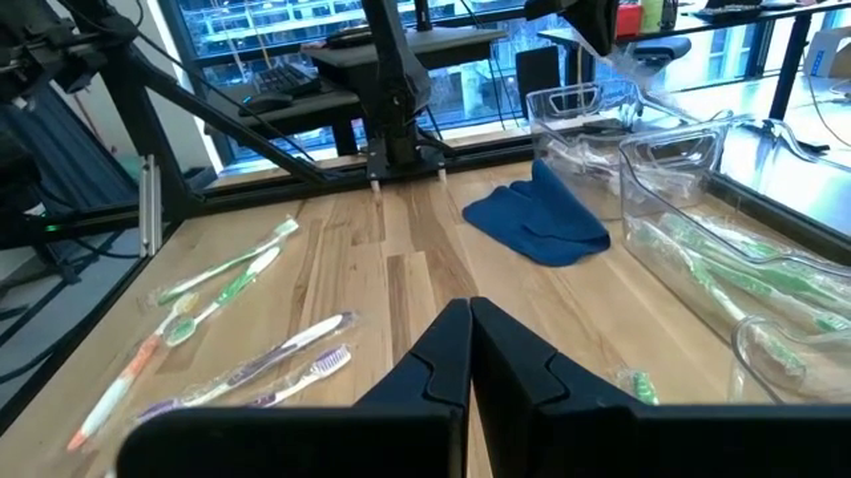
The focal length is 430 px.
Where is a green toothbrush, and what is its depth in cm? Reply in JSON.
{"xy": [184, 329], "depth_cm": 41.9}
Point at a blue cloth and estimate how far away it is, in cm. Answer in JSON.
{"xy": [529, 214], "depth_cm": 53.7}
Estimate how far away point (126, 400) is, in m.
0.352
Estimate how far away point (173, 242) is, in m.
0.604
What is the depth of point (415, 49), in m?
1.091
